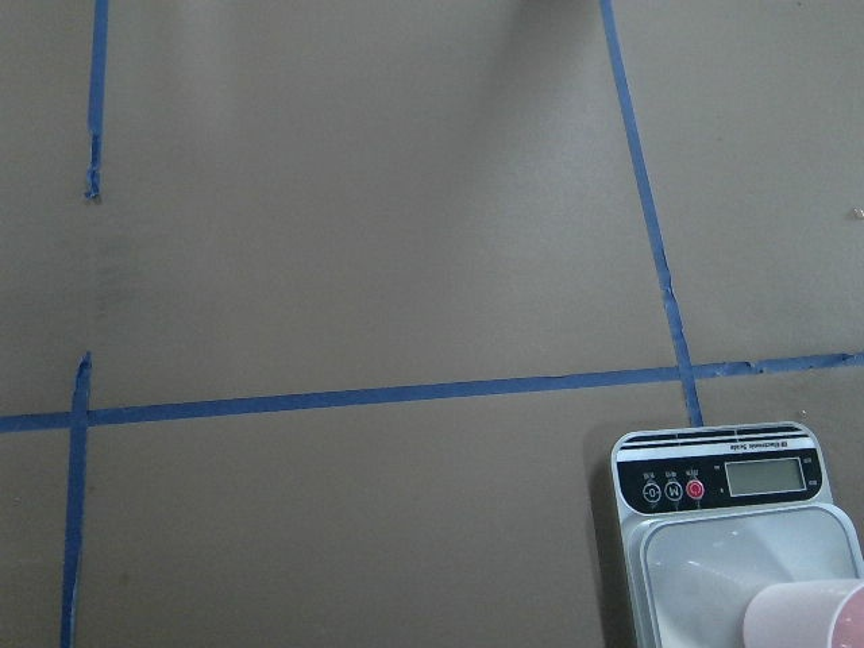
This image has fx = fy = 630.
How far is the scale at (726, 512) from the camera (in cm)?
41.1
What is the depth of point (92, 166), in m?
0.430
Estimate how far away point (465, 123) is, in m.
0.477
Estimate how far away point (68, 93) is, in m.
0.443
